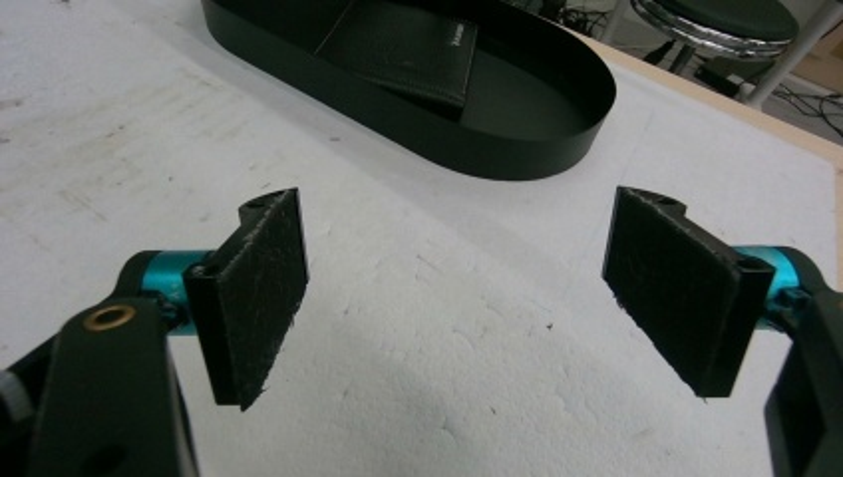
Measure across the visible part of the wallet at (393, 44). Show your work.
Physical size ≈ 9.2 cm
Opposite edges: (334, 27), (470, 66)
Size in the image = √((470 − 334)² + (66 − 27)²) = 141 px
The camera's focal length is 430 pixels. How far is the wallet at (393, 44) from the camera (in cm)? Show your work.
Depth = focal length × physical size / size in the image = 430 × 9.2 / 141 = 28.1 cm
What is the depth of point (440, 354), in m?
0.169
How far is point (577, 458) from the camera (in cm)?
15.2
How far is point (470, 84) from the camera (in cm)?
29.5
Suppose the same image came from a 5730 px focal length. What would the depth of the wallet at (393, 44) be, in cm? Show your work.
Depth = focal length × physical size / size in the image = 5730 × 9.2 / 141 = 373.9 cm
